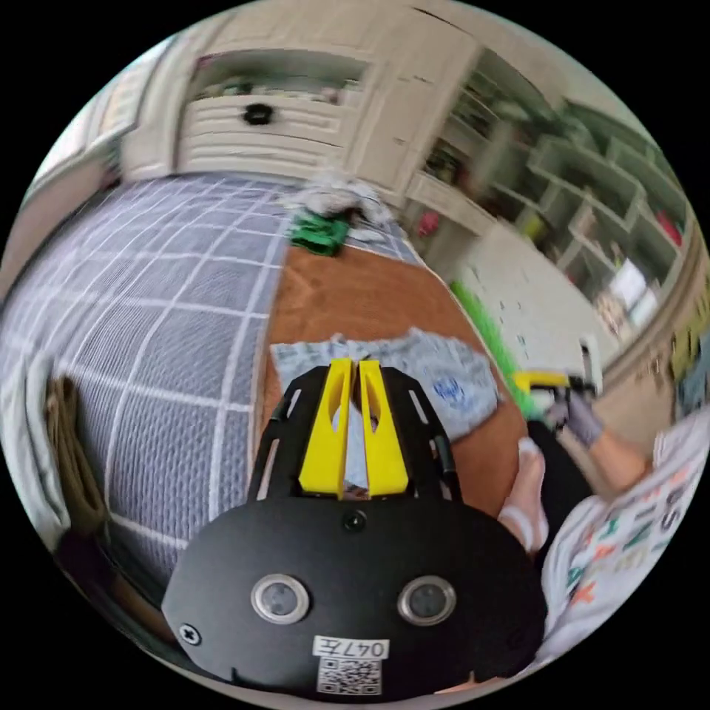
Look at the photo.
Has pixel (x=310, y=234) got more than 80 cm of space between it and the camera? Return a boolean.
Answer: True
How far is pixel (x=257, y=195) beyond pixel (x=322, y=223) as seen from the camera? Tell me briefly.
Answer: Looks like 19 cm.
What is the depth value of pixel (x=272, y=225)? Answer in a sentence.
Answer: It's roughly 112 cm from the lens.
Let me know the depth of pixel (x=400, y=188). Tell me briefly.
Answer: Looks like 187 cm.
How far does the camera sit from pixel (x=378, y=205)? Tell me briefly.
Answer: About 169 cm from the camera.
I'm wondering how far pixel (x=310, y=234) is from pixel (x=322, y=223). Tell me briefly.
Answer: Approximately 31 cm.
Give me the direct distance from pixel (x=257, y=195) to pixel (x=400, y=188). Answer in a sentence.
Answer: I get 155 cm.
